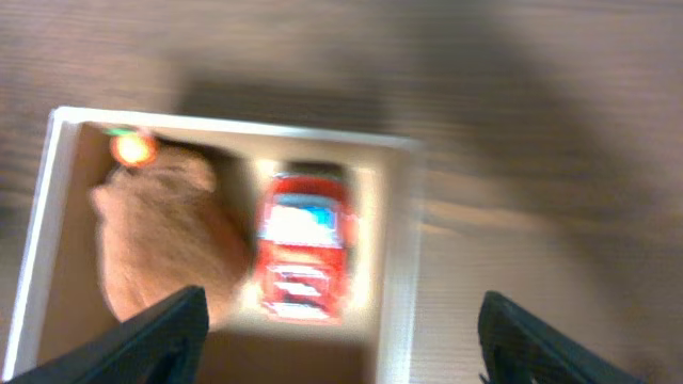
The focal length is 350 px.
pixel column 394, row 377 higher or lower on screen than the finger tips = Lower.
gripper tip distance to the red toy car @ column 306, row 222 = 11 centimeters.
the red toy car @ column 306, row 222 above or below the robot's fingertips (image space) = Above.
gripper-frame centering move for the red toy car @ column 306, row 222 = Left 2 centimeters, then down 3 centimeters.
